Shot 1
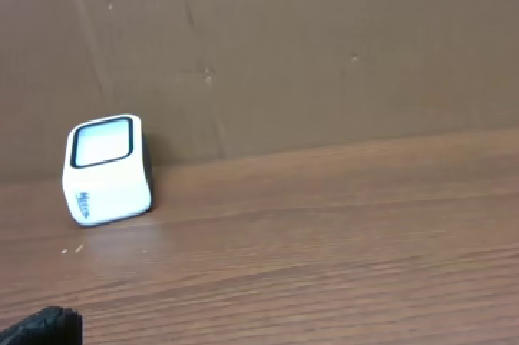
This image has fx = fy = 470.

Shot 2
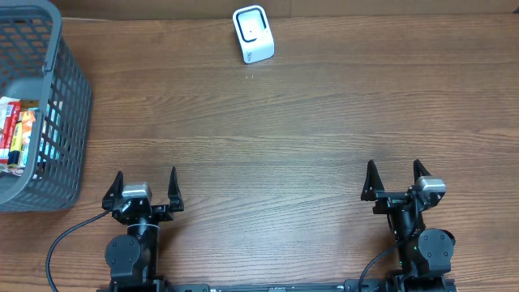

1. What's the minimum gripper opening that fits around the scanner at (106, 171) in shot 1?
approx. 9.2 centimeters
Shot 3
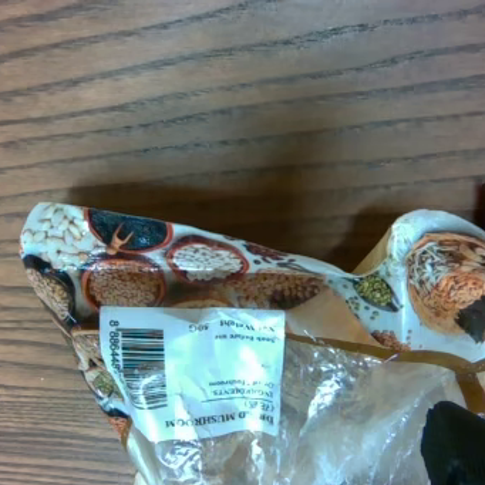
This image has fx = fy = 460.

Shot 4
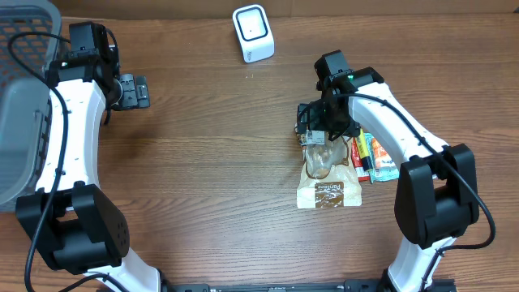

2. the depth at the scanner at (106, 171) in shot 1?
approx. 51.6 centimeters
